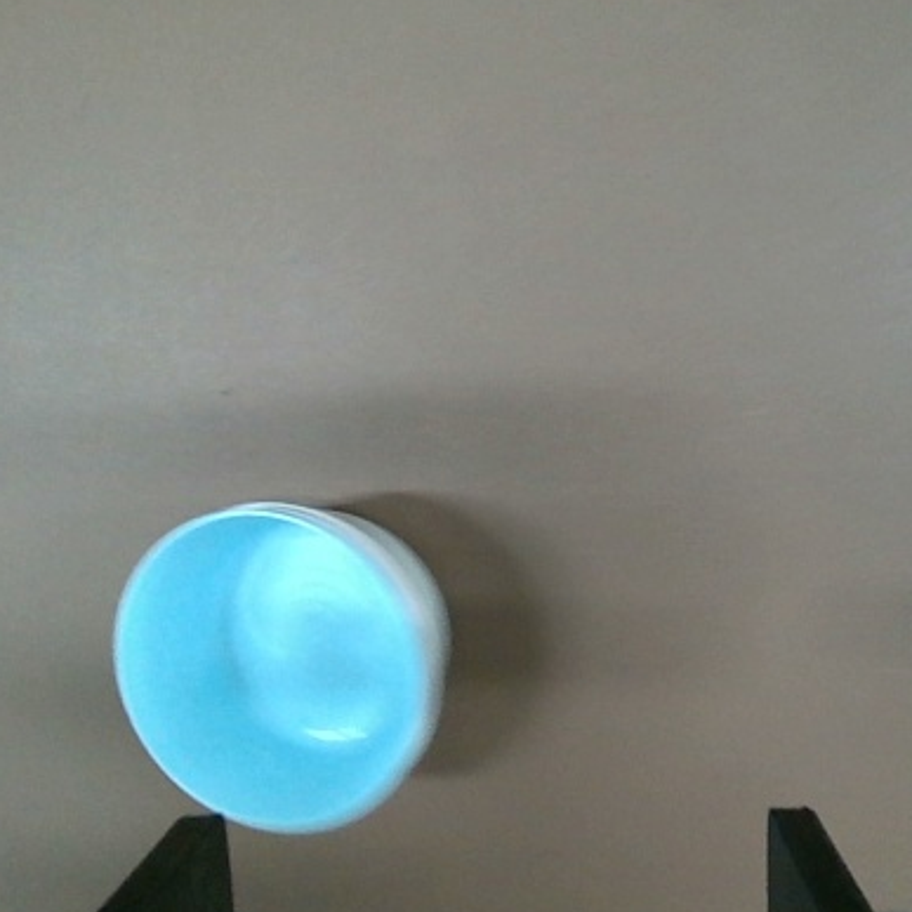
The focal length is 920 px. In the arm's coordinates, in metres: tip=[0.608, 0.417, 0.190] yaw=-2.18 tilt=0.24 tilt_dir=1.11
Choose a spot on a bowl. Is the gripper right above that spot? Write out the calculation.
Bowl: pixel (279, 668)
Where the gripper would land: (643, 577)
Gap right in the image ≈ -0.145 m
Gap up in the image ≈ -0.040 m
Image right, in the arm's axes = (cos(yaw), sin(yaw)) = (cos(-2.18), sin(-2.18)) = (-0.572, -0.820)
Image up, in the arm's axes = (-sin(yaw), cos(yaw)) = (0.820, -0.572)
Move = gap right × image right + gap up × image up = -0.145 × (-0.572, -0.820) + (-0.040) × (0.820, -0.572) = (0.050, 0.142) m
New position = tip + move = (0.608, 0.417) + (0.050, 0.142) = (0.658, 0.559) m
Length of the move = √(0.050² + 0.142²) = 0.151 m
Lined up (within 0.02 m)? 0.151 ≥ 0.02, so no
